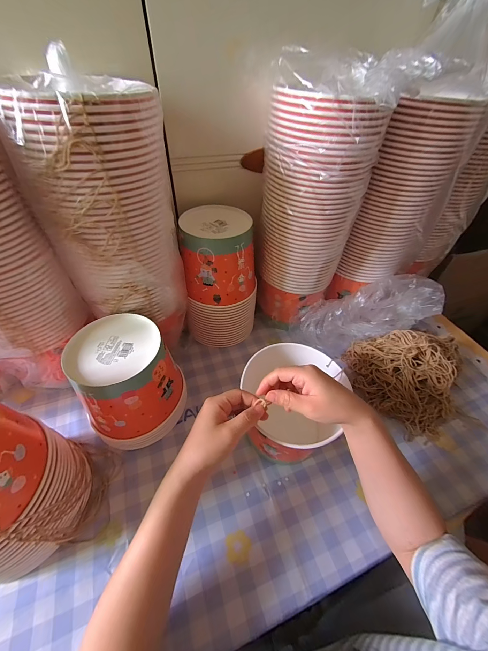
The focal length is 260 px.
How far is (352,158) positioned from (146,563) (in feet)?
1.721

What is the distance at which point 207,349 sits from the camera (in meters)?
0.590

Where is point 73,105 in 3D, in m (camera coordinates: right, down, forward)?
(-0.157, -0.201, 0.233)

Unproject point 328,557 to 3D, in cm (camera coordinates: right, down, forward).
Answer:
(11.6, 31.7, 35.9)

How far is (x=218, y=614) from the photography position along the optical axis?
1.055ft

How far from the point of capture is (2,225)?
0.942 feet

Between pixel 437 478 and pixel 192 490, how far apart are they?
1.365ft

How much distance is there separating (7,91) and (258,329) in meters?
0.526

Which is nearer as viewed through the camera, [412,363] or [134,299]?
[134,299]

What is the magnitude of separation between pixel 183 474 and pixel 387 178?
1.715 ft

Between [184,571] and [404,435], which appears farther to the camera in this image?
[404,435]

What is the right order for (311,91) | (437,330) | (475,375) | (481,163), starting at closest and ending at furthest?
(311,91) < (481,163) < (475,375) < (437,330)

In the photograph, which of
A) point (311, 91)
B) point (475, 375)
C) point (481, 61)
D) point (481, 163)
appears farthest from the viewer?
point (475, 375)

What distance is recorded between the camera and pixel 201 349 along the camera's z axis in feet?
1.933

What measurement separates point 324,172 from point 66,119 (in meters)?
0.303

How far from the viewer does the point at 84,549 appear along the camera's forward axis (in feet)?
1.151

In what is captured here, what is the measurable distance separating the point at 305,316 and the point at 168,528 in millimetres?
433

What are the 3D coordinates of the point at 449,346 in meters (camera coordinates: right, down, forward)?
(0.436, 0.043, 0.553)

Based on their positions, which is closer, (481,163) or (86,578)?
(86,578)

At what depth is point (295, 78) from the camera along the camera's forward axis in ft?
1.021

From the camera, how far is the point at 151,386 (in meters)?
0.373

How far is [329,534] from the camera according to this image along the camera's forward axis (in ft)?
1.237

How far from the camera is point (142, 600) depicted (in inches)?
9.82
